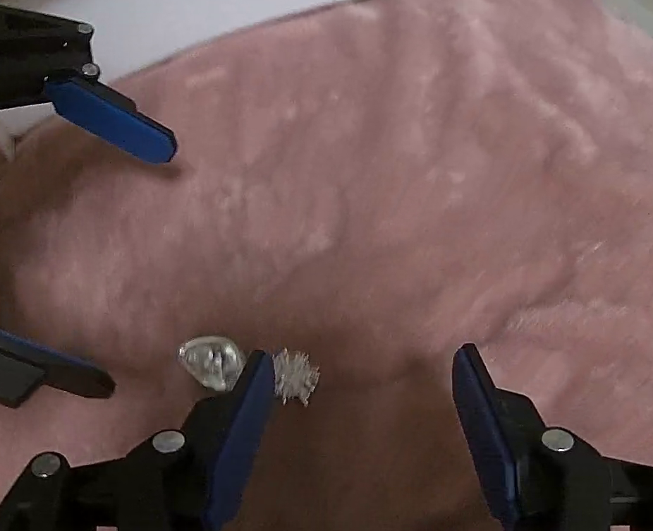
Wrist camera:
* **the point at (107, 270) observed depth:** 7 inches
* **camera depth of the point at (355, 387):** 6 inches
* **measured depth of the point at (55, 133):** 8 inches
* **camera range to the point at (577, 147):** 8 inches
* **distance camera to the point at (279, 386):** 6 inches
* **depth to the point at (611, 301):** 6 inches
